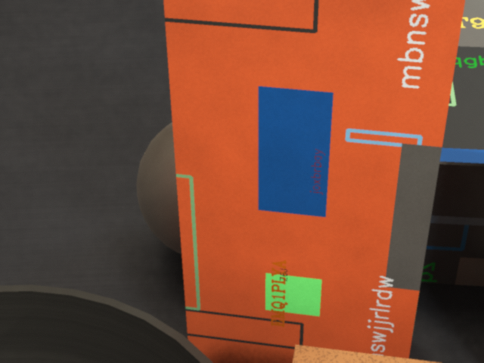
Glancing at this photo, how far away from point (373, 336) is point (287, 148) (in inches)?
3.53

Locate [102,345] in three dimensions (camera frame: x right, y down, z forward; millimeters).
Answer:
(-49, 57, 319)

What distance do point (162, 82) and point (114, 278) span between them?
0.534 feet

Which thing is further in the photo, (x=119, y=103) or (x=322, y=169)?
(x=119, y=103)

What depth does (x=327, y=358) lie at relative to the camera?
28.0 centimetres

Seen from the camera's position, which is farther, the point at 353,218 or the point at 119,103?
the point at 119,103

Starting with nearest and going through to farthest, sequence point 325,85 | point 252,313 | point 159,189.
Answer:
1. point 325,85
2. point 252,313
3. point 159,189

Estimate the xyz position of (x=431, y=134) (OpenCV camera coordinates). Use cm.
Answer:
(5.8, -1.4, 27.9)

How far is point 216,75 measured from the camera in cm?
27.9

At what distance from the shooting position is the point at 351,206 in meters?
0.302

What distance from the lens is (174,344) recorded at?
299 mm

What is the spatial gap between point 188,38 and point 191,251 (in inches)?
3.45

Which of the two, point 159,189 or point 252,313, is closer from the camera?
point 252,313

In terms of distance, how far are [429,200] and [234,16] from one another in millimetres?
88

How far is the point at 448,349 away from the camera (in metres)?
0.380

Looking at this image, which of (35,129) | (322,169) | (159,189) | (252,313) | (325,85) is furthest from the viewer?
(35,129)

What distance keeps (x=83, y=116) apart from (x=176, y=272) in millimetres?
138

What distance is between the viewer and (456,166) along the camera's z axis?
1.203 feet

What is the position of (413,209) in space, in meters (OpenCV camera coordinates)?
(0.056, 0.009, 0.299)

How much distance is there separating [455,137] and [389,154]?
0.336ft

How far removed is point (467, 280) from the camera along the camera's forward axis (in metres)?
0.405

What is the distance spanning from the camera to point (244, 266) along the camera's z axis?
1.077ft

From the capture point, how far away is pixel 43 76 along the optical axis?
1.796 ft
